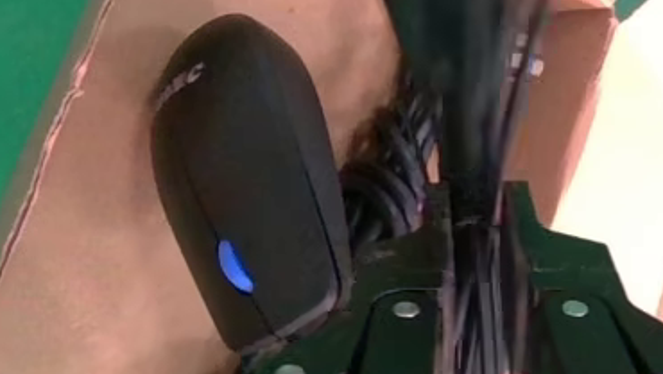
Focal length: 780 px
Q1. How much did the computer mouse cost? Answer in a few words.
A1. Can't tell from the photo

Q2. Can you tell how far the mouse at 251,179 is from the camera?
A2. Roughly 25.4 centimetres.

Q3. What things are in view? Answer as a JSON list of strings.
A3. ["black computer mouse", "coiled black cable", "cardboard box", "black gripper", "green surface"]

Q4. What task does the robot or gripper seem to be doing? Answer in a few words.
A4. Handling items in a cardboard box

